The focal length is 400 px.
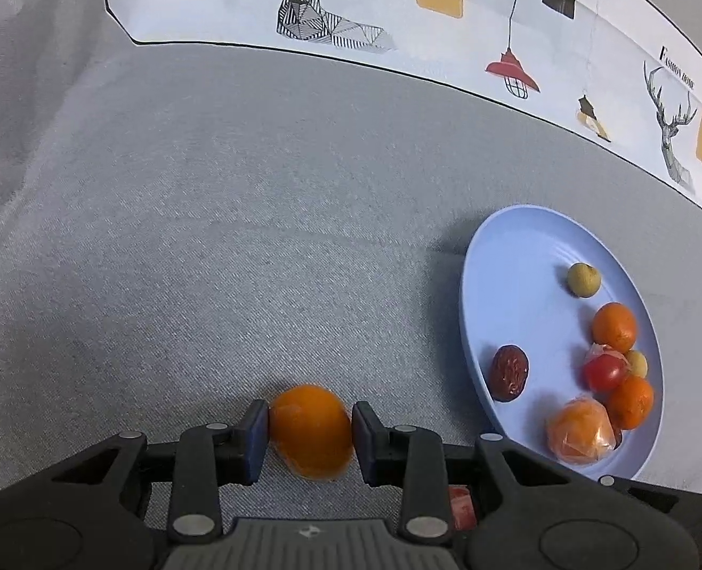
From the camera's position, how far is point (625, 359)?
0.712 ft

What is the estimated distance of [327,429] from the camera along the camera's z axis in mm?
137

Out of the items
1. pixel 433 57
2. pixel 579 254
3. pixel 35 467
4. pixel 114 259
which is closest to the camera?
pixel 35 467

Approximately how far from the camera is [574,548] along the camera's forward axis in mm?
47

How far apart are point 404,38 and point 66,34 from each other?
0.332m

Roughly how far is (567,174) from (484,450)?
1.171 ft

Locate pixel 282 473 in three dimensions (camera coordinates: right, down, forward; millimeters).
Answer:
(-30, 84, 161)

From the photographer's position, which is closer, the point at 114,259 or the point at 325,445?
the point at 325,445

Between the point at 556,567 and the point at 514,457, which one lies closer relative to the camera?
the point at 556,567

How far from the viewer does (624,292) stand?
267 millimetres

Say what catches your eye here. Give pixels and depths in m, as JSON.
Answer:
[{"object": "small orange fruit", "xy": [311, 432], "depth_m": 0.136}, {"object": "blue plate", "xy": [511, 256], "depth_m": 0.255}]

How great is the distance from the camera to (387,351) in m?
0.204

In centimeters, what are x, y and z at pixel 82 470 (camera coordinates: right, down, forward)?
(-5.9, 4.1, 6.6)

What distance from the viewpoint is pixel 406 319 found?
0.712 feet

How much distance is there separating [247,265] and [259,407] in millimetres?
97

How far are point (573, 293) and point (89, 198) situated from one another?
335mm

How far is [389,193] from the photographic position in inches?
10.28

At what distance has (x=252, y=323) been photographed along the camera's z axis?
19.0 cm
